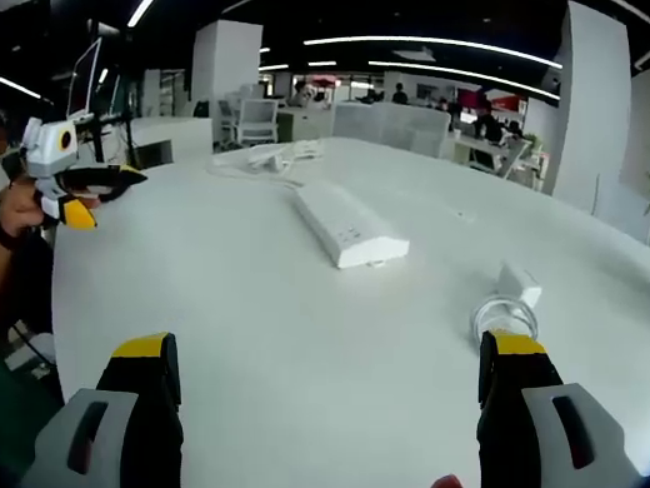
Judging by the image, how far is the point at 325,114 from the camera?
107.04 inches

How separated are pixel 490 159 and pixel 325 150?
2428 millimetres

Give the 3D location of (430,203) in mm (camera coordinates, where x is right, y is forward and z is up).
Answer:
(214, 499, 80)

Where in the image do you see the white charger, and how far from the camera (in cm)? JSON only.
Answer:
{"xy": [519, 284], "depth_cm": 22.0}

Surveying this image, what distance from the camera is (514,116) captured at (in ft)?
10.909

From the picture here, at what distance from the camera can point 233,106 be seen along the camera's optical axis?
12.029 feet

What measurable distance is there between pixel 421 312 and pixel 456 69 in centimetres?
526.9

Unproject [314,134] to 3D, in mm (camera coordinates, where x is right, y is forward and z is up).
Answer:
(-127, 2868, 1262)

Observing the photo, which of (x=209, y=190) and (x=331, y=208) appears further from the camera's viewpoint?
(x=209, y=190)

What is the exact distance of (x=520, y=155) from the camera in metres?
1.433

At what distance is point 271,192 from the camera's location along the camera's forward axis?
48.9cm

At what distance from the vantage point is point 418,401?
6.19 inches

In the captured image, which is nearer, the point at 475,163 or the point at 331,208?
the point at 331,208

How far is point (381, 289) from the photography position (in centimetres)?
26.7

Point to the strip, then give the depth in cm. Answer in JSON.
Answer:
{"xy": [349, 225], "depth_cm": 32.2}

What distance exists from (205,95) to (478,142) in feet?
14.466

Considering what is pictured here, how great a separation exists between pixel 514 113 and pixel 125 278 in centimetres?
520.7

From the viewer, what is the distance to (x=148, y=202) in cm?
41.3

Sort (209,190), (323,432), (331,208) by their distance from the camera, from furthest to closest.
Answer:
(209,190)
(331,208)
(323,432)
